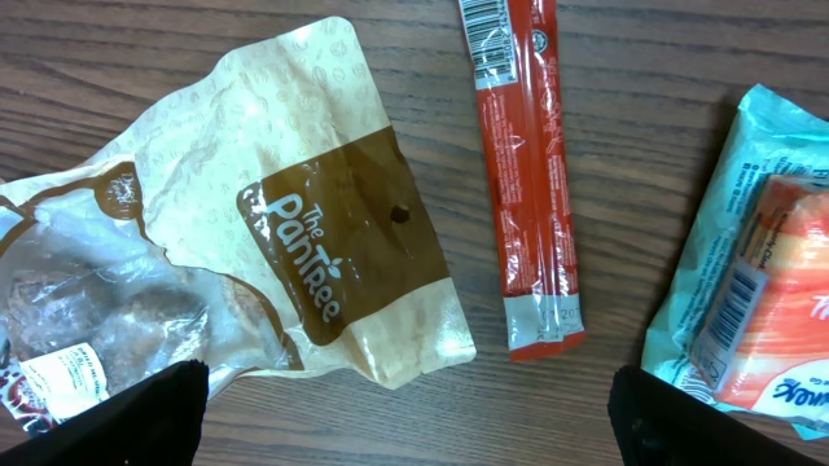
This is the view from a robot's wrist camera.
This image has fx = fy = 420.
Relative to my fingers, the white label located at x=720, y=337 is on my right.
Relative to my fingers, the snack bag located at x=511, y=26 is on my right.
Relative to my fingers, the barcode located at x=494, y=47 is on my right.
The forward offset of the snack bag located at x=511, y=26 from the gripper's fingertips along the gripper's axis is 3.4 inches.
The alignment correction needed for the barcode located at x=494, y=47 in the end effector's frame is 1.1 inches right and 2.7 inches up.
